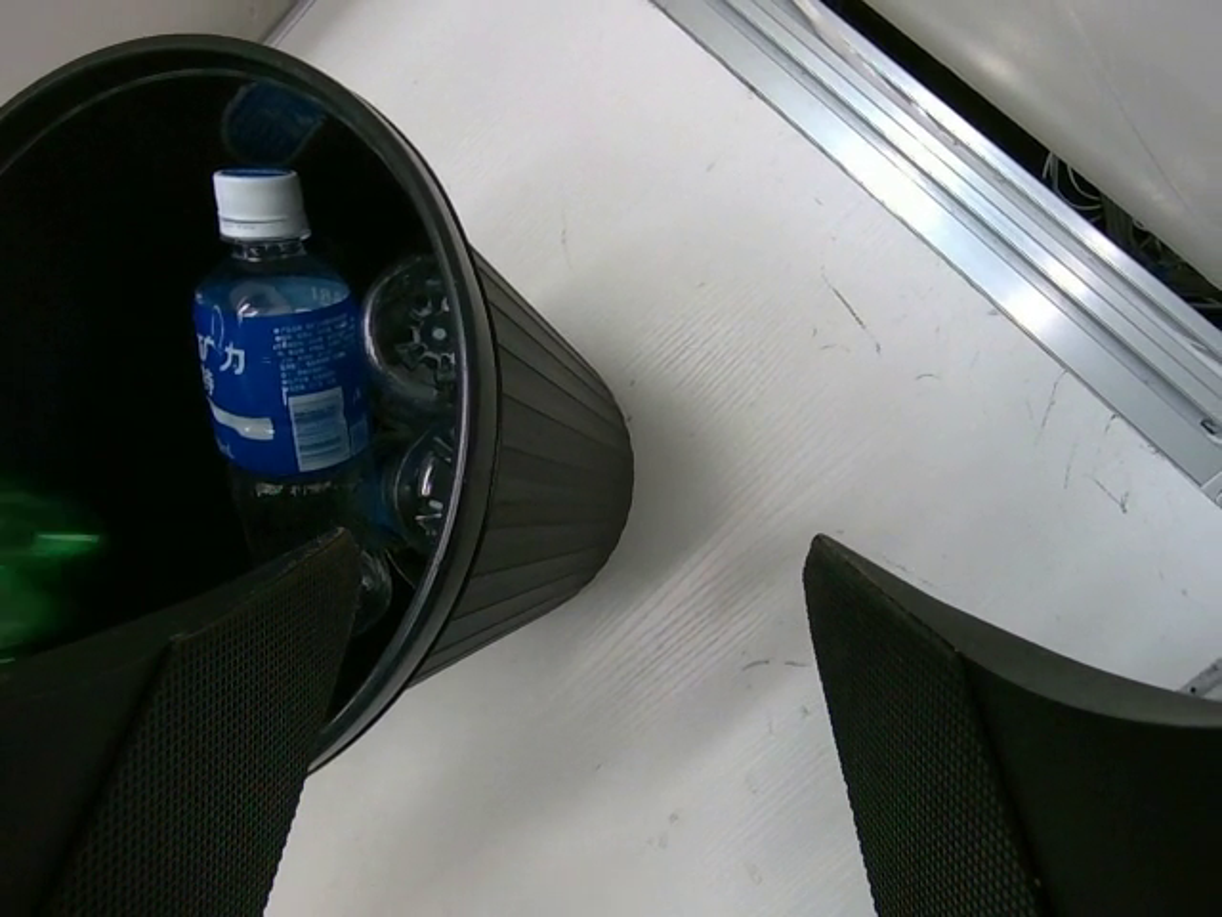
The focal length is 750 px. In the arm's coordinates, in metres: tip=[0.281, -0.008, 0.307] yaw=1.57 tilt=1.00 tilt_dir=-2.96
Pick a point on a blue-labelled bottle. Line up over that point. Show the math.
Blue-labelled bottle: at (283, 363)
Going straight down, the gripper lands at: (745, 544)
Offset right in the image: about -0.150 m
Offset up in the image: about 0.068 m
Image right, in the arm's axes = (cos(yaw), sin(yaw)) = (cos(1.57), sin(1.57)) = (0.001, 1.000)
Image up, in the arm's axes = (-sin(yaw), cos(yaw)) = (-1.000, 0.001)
Move = offset right * image right + offset up * image up = -0.150 * (0.001, 1.000) + 0.068 * (-1.000, 0.001) = (-0.068, -0.150) m
Target = tip + move = (0.281, -0.008) + (-0.068, -0.150) = (0.213, -0.158) m
Length of the move = sqrt((-0.068)^2 + (-0.150)^2) = 0.165 m
Lined up already (within 0.02 m)? 0.165 >= 0.02, so no
